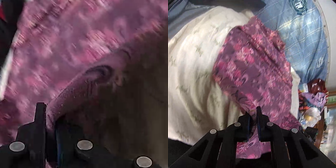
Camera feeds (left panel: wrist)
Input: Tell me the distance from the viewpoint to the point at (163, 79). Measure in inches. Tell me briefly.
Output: 5.5 in, roughly.
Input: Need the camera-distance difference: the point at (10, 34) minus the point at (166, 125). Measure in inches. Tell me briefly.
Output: 19.6 in more distance.
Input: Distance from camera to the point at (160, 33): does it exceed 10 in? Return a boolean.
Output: false
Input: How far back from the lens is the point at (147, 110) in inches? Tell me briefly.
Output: Estimated at 5.8 in.
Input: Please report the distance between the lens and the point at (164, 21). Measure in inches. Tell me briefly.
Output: Maybe 5.6 in.
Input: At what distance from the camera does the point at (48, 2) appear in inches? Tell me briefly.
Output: About 15.0 in.
